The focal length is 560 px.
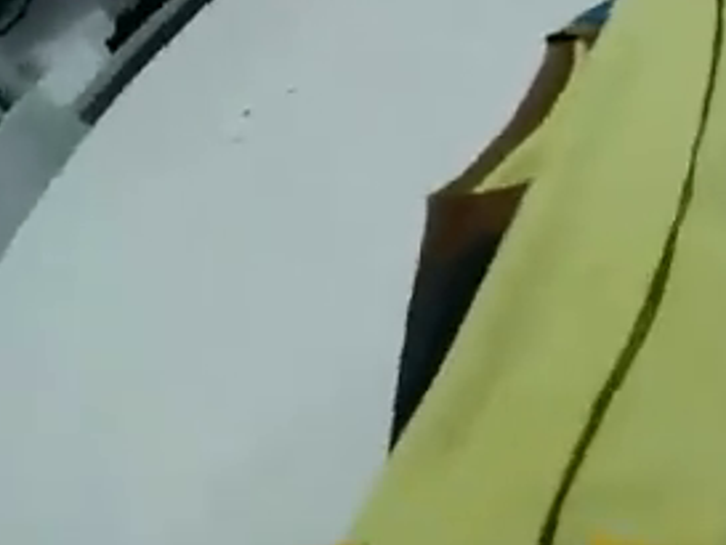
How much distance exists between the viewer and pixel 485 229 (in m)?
0.208

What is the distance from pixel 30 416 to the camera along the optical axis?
0.381 m

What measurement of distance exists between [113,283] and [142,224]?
2.22 inches

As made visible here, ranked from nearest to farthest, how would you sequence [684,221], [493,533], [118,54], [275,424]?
1. [493,533]
2. [684,221]
3. [275,424]
4. [118,54]

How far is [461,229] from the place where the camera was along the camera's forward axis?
8.48 inches

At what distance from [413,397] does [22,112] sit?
41.48 inches

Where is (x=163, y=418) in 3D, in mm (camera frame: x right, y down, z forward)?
(-103, 71, 267)

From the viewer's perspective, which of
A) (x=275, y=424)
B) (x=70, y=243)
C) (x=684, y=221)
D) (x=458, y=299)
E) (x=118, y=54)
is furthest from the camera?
(x=118, y=54)

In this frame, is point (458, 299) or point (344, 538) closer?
point (344, 538)

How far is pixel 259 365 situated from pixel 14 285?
559 mm

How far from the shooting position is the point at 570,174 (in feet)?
0.640

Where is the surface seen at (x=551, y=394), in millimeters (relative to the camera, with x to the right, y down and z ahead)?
(53, 35, 152)

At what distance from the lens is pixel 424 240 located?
0.225m

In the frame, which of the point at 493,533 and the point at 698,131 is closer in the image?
the point at 493,533

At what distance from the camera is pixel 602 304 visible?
0.526 ft

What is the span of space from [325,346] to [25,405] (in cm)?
32.7

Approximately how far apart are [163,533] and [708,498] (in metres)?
0.217

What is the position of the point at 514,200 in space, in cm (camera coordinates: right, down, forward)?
(5.7, -2.8, 20.9)

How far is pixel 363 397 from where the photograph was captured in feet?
0.660

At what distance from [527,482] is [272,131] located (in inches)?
12.32

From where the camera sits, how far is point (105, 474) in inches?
10.78

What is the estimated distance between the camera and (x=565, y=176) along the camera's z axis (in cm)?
19.5

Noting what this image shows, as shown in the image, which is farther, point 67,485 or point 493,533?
point 67,485
